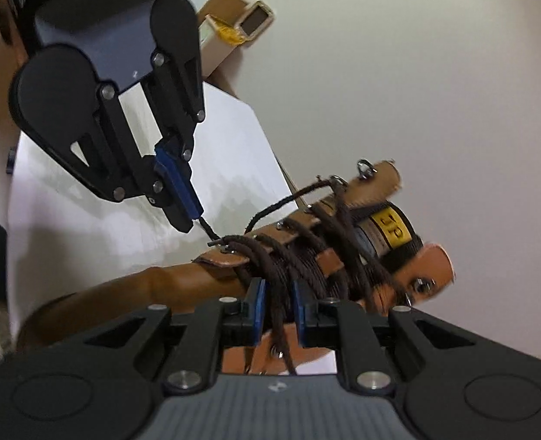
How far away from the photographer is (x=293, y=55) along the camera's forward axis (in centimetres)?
176.3

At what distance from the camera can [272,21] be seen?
1804 mm

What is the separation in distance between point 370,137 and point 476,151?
569mm

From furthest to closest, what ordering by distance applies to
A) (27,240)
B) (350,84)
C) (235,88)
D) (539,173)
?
1. (235,88)
2. (350,84)
3. (539,173)
4. (27,240)

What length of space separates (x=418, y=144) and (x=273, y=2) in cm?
132.4

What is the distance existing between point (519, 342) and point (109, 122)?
76.03 inches

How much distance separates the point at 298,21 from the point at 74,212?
1933 millimetres

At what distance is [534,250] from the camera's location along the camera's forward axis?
3.932 feet

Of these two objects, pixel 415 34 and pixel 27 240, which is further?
pixel 415 34

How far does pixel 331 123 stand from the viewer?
1.707 m

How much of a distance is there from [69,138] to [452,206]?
5.351 ft

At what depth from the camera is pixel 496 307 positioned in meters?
1.324

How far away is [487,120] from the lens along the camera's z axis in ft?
4.138

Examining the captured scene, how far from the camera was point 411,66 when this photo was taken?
4.656 feet

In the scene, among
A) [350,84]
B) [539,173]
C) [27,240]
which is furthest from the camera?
[350,84]

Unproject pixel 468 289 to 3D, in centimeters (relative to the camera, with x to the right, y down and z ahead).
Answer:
(101.8, 36.6, 140.9)

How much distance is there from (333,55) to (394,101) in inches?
17.75

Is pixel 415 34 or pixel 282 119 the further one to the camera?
pixel 282 119

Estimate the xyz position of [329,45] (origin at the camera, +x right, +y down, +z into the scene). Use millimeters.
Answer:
(337, -1003, 1636)

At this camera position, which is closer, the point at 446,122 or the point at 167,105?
the point at 167,105

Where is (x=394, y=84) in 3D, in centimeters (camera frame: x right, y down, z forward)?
(64.9, -70.6, 148.6)

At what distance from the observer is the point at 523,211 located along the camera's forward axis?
1.222m

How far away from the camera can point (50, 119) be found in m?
0.136
